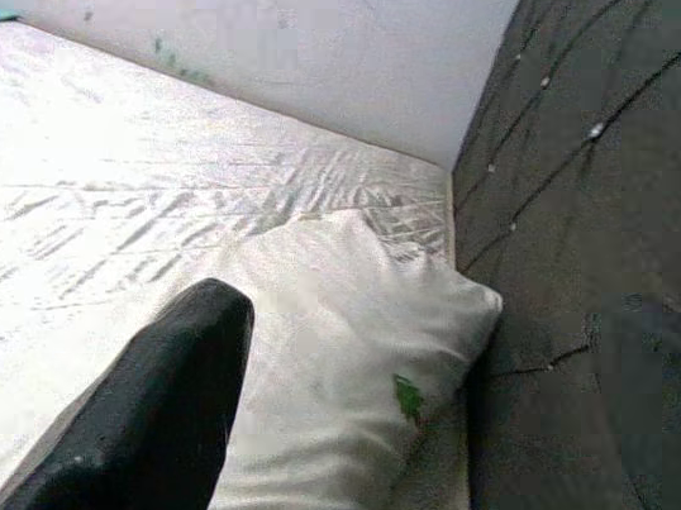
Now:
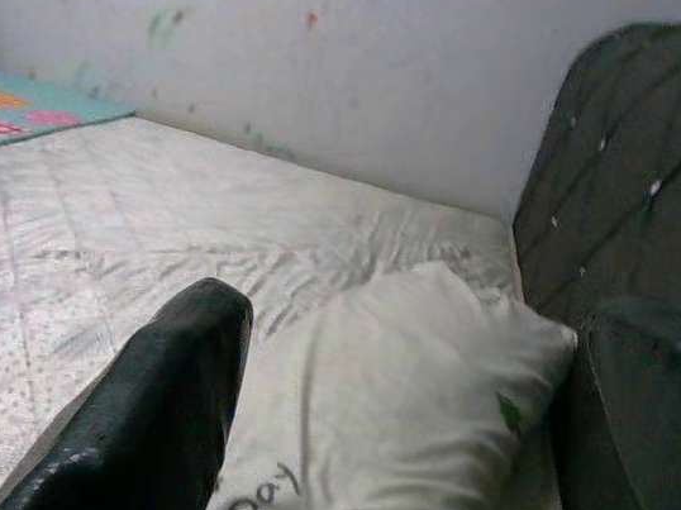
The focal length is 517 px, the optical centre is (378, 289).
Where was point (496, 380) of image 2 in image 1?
[394, 357]
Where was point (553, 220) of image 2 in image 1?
[491, 168]
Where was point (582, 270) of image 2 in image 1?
[515, 224]
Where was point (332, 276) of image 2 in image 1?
[237, 222]
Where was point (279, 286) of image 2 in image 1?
[169, 233]
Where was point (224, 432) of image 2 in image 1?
on the gripper
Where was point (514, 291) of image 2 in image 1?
[445, 246]
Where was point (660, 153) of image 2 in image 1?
[605, 90]
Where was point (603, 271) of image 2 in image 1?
[533, 228]
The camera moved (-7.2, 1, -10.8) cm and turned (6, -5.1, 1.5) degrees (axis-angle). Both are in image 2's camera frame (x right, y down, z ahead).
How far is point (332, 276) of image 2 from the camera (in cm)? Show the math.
Match in image 1: (237, 222)
Lens distortion: small
Corrected for the turn = (237, 222) rotated by (-6, 5.1, -1.5) degrees = (285, 280)
Disparity in x = 285 - 332 = -47 px
Pixels from centre = 285 - 378 = -93 px
Depth = (focal length × move right - pixels from centre × move ahead) / disparity = (517 × (-7.2) - (-93) × (-10.8)) / (-47) = (-3722.4 - 1004.4) / (-47) = -4726.8 / (-47) = 100.6 cm
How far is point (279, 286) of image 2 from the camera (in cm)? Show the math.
Match in image 1: (169, 233)
Lens distortion: small
Corrected for the turn = (169, 233) rotated by (-6, 5.1, -1.5) degrees = (221, 293)
Disparity in x = 221 - 279 = -58 px
Pixels from centre = 221 - 378 = -157 px
Depth = (focal length × move right - pixels from centre × move ahead) / disparity = (517 × (-7.2) - (-157) × (-10.8)) / (-58) = (-3722.4 - 1695.6) / (-58) = -5418 / (-58) = 93.4 cm
